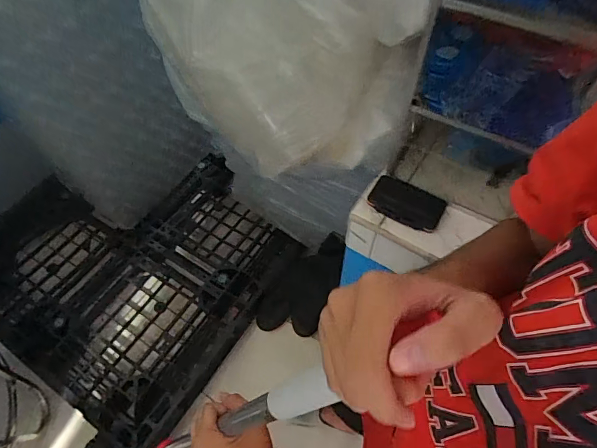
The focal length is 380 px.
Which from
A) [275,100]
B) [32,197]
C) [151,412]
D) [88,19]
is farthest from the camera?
[32,197]

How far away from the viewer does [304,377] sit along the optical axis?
4.190 feet

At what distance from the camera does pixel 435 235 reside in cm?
62.9

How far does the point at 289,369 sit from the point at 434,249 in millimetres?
852

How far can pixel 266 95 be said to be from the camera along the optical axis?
55.5cm

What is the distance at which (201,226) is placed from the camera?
4.985 feet

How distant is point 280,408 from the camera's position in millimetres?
1229

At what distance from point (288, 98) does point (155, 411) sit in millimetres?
1047

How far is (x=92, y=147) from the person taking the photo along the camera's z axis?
1.21 meters

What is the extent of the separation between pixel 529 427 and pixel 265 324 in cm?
115.9

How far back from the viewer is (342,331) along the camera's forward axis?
0.21 metres

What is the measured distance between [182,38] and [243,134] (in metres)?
0.17

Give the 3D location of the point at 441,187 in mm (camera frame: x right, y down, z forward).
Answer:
(257, -65, 680)

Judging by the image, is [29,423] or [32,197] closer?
[29,423]

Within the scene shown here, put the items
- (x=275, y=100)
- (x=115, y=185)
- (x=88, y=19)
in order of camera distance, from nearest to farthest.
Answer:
(x=275, y=100)
(x=88, y=19)
(x=115, y=185)

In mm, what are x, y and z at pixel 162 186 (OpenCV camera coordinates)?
(-532, -144, 1479)

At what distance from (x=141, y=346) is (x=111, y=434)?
265 millimetres

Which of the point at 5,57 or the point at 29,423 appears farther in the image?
the point at 29,423

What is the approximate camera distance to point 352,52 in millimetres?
531

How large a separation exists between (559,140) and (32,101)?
120.6 cm

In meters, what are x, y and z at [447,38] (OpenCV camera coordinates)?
(0.203, -0.251, 0.515)

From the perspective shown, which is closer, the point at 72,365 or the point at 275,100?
the point at 275,100

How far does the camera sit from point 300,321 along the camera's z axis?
1349 mm
